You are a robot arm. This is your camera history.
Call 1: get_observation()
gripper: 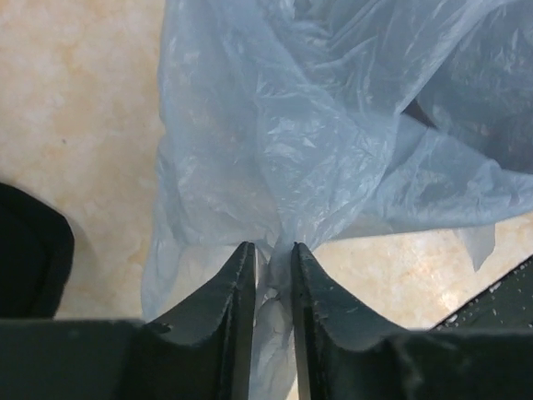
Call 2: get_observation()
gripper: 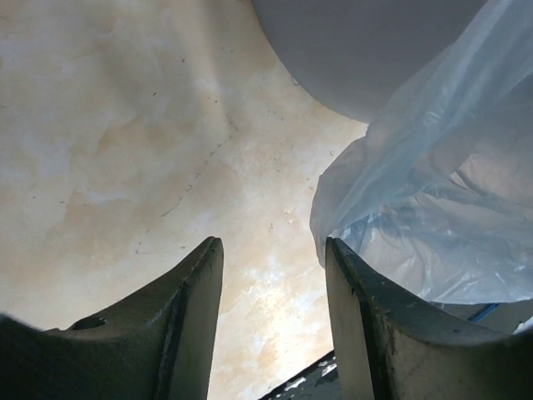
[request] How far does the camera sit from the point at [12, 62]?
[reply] It's about 5.5 inches away.
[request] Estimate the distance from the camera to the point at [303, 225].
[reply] 8.8 inches from the camera.
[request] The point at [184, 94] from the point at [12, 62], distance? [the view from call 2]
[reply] approx 2.5 inches
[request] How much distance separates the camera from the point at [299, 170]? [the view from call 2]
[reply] Somewhere near 8.4 inches.
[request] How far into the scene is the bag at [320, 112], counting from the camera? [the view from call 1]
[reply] I'd estimate 6.5 inches.
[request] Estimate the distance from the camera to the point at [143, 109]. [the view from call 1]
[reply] The depth is 17.9 inches.
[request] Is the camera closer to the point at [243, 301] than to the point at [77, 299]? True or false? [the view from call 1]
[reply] true
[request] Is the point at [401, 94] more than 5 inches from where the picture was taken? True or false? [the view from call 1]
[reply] true
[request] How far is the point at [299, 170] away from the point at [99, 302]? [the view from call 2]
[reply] 4.6 inches
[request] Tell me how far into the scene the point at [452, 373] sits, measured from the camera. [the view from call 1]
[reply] 1.2 inches.
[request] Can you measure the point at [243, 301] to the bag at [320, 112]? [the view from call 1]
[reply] Approximately 3.9 inches.
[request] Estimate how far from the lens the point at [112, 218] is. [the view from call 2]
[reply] Its depth is about 6.7 inches.
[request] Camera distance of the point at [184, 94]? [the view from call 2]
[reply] Around 6.7 inches.
